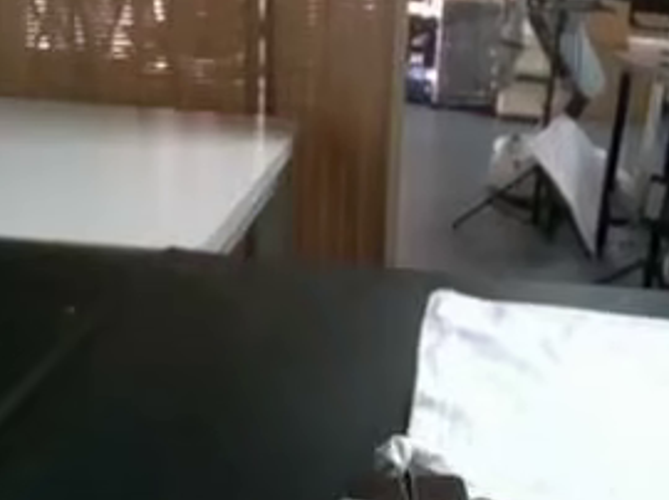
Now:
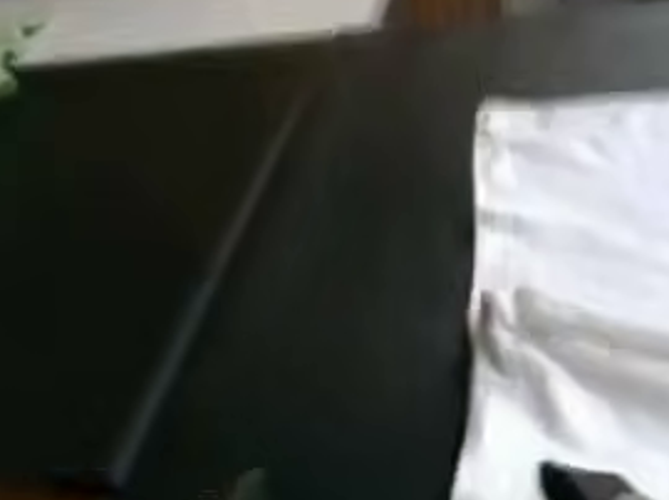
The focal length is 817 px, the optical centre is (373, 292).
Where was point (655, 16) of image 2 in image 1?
[556, 296]
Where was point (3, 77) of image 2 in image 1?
out of view
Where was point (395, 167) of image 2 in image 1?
[166, 475]
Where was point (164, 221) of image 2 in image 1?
out of view
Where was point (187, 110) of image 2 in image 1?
out of view
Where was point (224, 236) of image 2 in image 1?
out of view
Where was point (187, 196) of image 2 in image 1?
out of view
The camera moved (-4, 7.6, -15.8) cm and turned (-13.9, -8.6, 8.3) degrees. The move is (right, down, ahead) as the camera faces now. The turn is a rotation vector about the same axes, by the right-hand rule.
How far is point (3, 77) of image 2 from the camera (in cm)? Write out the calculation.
Match in image 1: out of view, so can't triangulate
Estimated depth ≈ 72.3 cm
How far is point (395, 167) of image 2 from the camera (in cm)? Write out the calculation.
Match in image 1: (166, 475)
Lens distortion: small
Corrected for the turn = (166, 475) rotated by (13.9, 8.6, -8.3) degrees = (309, 290)
Shift in y = 290 − 167 = 123 px
Pixels from centre = 290 − 292 = -2 px
Depth = (focal length × move down − pixels from centre × move ahead) / shift = (817 × 7.6 − (-2) × (-15.8)) / 123 = (6209.2 − 31.6) / 123 = 6177.6 / 123 = 50.2 cm
